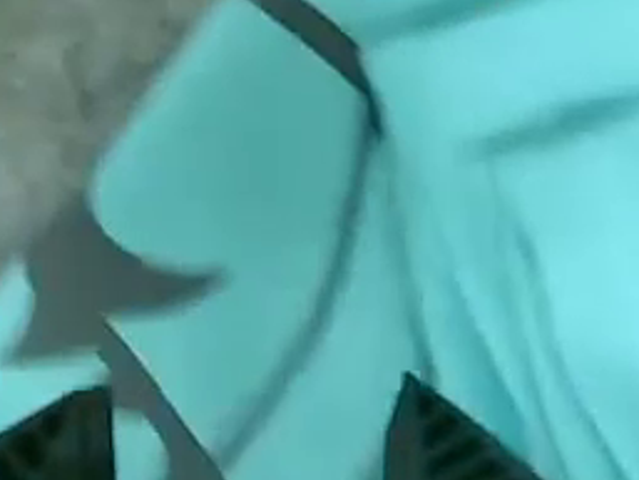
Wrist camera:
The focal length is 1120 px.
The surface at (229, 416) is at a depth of 6.6 in.
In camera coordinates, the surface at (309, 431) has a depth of 6.7 in.
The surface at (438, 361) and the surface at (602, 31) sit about 2.0 in from each other.
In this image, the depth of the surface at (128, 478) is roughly 6.6 in.
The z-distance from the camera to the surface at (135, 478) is 6.6 in.
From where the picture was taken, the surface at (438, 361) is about 6.5 in away.
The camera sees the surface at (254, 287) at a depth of 6.4 in.
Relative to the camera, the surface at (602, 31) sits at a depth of 6.1 in.
